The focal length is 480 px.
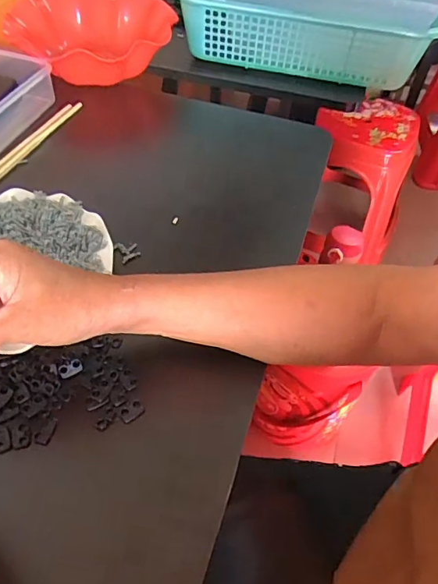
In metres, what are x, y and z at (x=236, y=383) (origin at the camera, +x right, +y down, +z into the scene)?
(0.014, 0.071, 0.374)

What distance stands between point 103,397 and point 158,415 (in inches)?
1.75

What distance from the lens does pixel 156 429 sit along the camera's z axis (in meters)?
0.350

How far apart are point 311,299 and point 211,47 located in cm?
49.4

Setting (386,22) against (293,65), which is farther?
(293,65)

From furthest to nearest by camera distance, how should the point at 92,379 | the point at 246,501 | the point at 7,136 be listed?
the point at 7,136 → the point at 246,501 → the point at 92,379

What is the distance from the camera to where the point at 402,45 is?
61.6 centimetres

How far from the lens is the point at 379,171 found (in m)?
1.184

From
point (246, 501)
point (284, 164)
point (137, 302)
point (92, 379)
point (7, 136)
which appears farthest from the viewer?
point (7, 136)

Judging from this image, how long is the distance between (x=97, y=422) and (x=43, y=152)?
369 mm

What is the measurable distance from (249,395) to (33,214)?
10.29 inches

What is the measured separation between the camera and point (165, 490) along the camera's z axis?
327 millimetres

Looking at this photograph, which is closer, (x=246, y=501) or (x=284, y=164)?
(x=246, y=501)

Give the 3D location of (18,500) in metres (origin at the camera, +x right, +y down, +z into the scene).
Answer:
(-0.133, 0.138, 0.318)

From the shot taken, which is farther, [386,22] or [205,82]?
[205,82]

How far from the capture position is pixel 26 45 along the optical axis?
1.980ft

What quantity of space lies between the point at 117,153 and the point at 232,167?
147 mm

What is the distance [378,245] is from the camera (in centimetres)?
139.3

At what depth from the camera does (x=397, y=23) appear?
58.6 centimetres

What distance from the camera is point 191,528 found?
12.43 inches

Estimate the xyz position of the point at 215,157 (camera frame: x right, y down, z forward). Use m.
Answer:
(-0.005, -0.168, 0.589)

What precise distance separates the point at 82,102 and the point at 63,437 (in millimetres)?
458

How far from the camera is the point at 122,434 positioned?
1.136 feet
